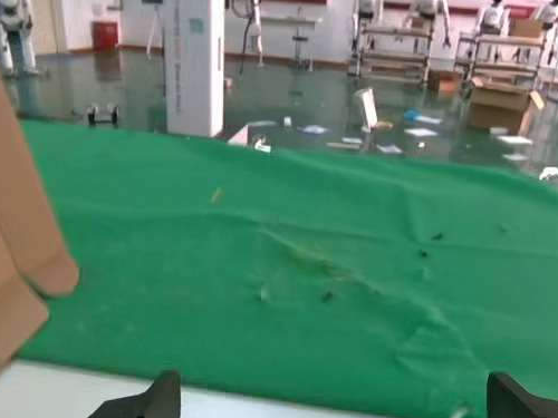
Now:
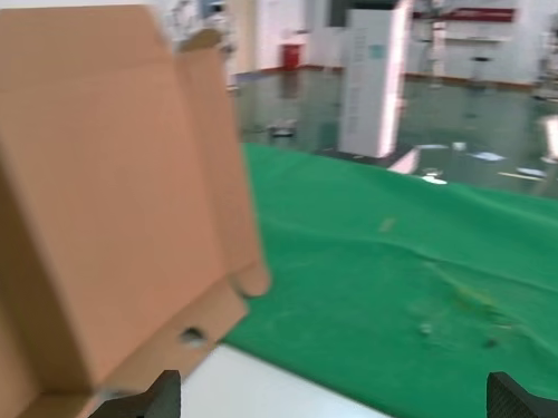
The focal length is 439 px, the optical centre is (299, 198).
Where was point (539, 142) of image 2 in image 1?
[358, 114]
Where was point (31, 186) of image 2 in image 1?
out of view
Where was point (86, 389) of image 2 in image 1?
out of view
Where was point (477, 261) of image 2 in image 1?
[309, 220]
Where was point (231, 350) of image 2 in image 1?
[29, 365]
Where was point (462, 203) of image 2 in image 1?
[291, 167]
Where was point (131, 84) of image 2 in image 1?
out of view
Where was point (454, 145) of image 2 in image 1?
[285, 121]
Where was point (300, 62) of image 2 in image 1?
[117, 42]
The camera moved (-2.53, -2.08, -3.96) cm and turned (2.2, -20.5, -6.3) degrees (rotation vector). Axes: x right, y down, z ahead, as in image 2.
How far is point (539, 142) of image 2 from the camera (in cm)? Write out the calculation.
Same point in image 1: (358, 114)
Lens distortion: small
Without the rotation = (358, 114) rotated by (-2.2, 20.5, 6.3) degrees = (542, 139)
Disparity in x = 542 - 539 = 3 px, too small to triangulate
Depth ~ 408.1 cm
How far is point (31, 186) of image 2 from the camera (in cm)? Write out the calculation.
Same point in image 1: out of view, so can't triangulate
Depth ~ 29.0 cm
